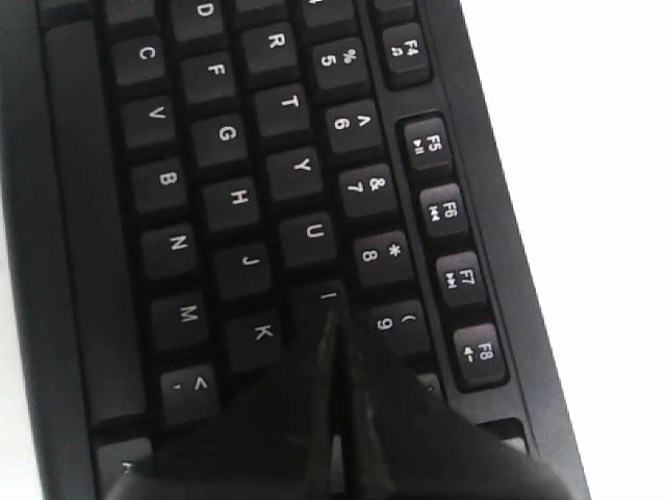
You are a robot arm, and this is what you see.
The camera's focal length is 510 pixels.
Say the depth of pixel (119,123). 15.0 centimetres
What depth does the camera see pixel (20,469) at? 15.3 centimetres
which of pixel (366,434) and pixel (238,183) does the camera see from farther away pixel (238,183)
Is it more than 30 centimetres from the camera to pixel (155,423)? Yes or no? no
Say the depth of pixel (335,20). 15.0 centimetres
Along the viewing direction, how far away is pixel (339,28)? 15.1 centimetres
